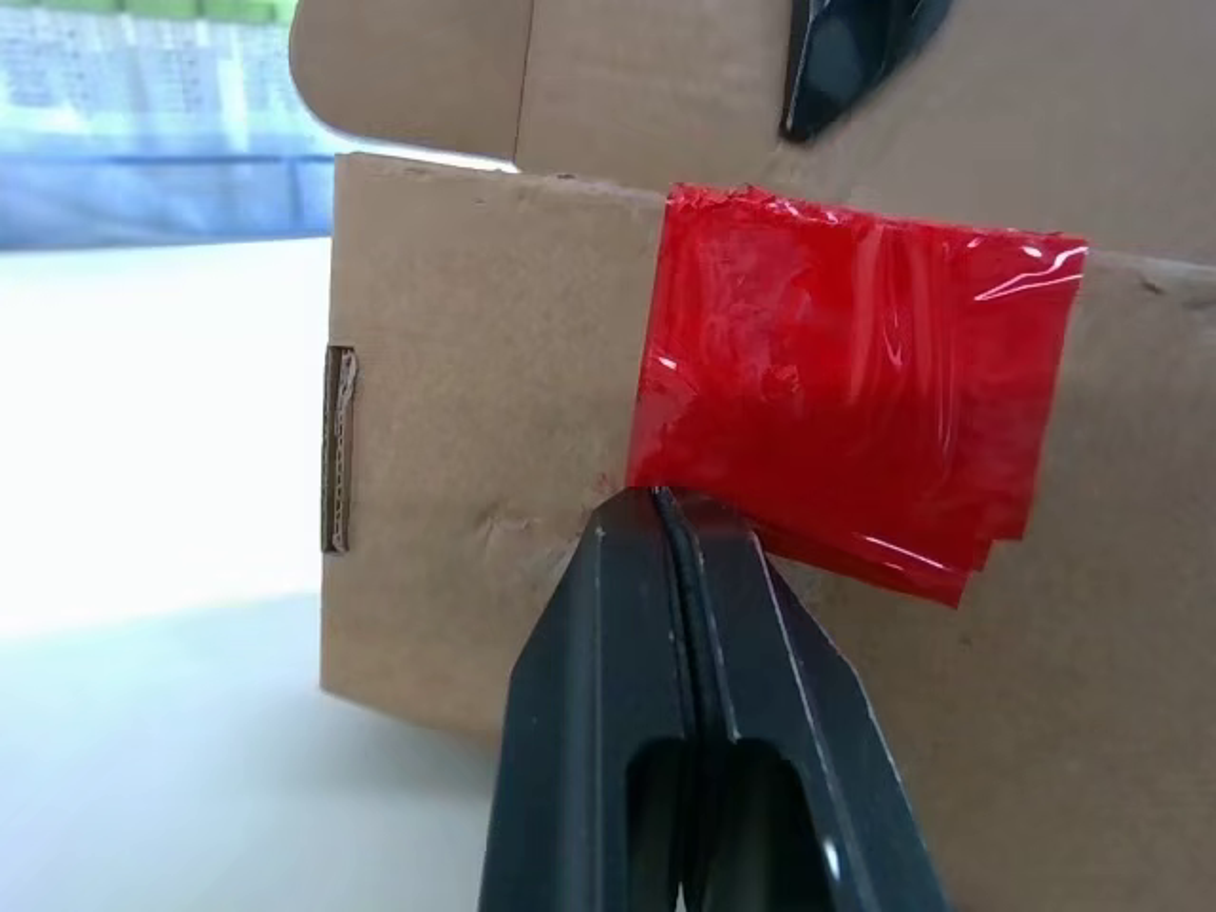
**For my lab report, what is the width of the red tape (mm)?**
Roughly 47 millimetres.

